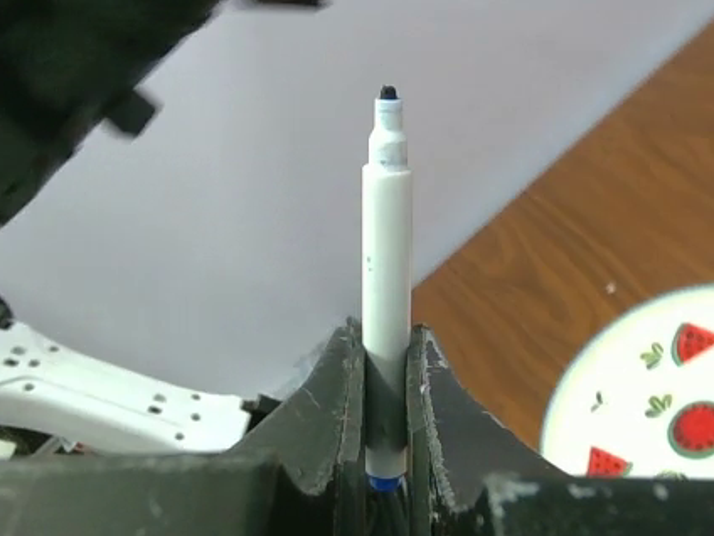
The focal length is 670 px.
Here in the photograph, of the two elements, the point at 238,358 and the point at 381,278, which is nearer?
the point at 381,278

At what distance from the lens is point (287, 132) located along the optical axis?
70.6cm

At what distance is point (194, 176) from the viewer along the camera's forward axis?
71.0 centimetres

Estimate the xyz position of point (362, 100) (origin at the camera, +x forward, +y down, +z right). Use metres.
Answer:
(0.703, -0.178, 0.007)

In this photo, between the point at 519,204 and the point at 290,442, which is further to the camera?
the point at 519,204

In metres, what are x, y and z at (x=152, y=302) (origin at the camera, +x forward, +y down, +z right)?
(0.768, 0.039, -0.232)

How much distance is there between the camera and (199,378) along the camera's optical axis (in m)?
0.827

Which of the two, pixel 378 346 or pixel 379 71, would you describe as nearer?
pixel 378 346

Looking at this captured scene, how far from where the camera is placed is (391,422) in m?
0.123

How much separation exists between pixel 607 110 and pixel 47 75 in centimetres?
63.8

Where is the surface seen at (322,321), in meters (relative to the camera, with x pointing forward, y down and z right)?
(0.819, 0.065, -0.041)

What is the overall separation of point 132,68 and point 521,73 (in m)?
0.541

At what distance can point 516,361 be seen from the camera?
0.576 metres

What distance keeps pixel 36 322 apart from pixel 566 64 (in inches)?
25.96

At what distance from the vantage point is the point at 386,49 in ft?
2.245

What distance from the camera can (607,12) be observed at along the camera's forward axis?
0.705m

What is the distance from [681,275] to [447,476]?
1.628 ft

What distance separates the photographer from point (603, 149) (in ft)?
2.251

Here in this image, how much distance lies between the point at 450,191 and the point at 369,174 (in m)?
0.662

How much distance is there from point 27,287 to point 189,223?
18.9cm

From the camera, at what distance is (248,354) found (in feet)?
2.699

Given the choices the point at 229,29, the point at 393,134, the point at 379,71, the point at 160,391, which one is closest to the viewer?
the point at 393,134

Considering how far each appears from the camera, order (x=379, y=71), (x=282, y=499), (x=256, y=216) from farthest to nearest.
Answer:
(x=256, y=216) > (x=379, y=71) > (x=282, y=499)
